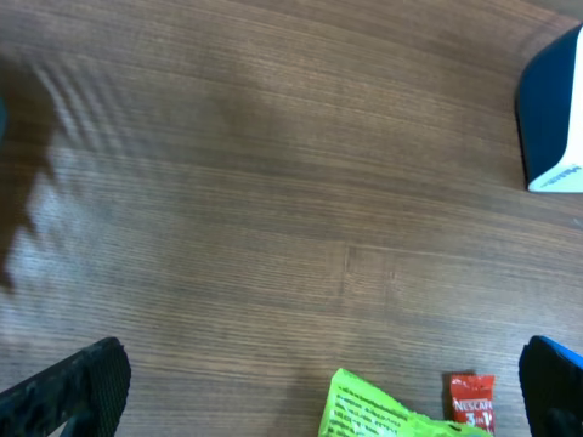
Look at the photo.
Query: If objects are stored in an array ordered by image column, with index 0 at the left, which gets index 0: the red sachet at (470, 401) or the green packet at (380, 412)?
A: the green packet
B: the red sachet
Result: A: the green packet
Query: Suppose someone at the camera is told the red sachet at (470, 401) is leftward of the green packet at (380, 412). Were they told the truth?
A: no
B: yes
Result: A: no
